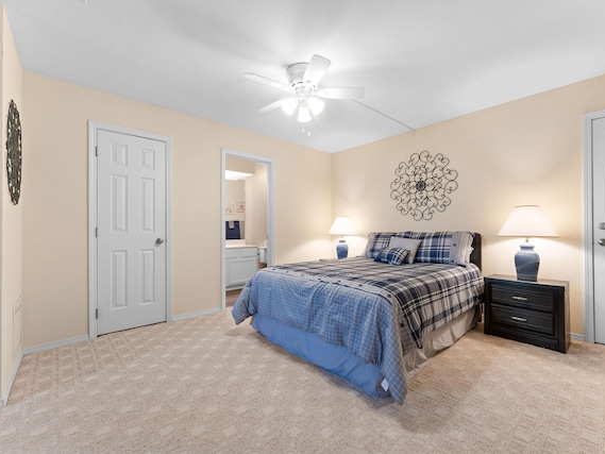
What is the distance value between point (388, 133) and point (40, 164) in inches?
156

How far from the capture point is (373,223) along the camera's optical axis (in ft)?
15.0

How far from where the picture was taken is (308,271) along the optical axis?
2640 millimetres

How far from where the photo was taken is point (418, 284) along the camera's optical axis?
2.23 meters

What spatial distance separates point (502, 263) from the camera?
3170 millimetres

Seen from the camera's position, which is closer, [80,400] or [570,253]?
[80,400]

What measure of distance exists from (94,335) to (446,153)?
4.41m

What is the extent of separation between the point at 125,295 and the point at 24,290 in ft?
2.54

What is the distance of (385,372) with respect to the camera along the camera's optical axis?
5.70ft

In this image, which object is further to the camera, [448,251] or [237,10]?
[448,251]

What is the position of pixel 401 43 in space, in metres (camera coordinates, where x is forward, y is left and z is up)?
(2.15, -0.74, 1.37)

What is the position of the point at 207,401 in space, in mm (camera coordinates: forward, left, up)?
(1837, 581, -1080)

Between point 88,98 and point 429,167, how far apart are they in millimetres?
3933

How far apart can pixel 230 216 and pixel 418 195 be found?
3.73 m

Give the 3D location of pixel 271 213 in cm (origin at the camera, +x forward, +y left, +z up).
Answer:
(448, 46, 21)

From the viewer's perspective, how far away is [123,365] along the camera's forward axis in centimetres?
235

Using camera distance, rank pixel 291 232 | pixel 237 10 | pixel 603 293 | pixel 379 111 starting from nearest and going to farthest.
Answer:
pixel 237 10 < pixel 603 293 < pixel 379 111 < pixel 291 232

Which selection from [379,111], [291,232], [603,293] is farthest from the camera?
[291,232]

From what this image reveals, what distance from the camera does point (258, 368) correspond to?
225 cm

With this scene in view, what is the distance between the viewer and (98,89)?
3.00 metres

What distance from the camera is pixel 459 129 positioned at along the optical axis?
3535 millimetres

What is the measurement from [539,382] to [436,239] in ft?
5.63

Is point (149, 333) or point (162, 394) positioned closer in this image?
point (162, 394)
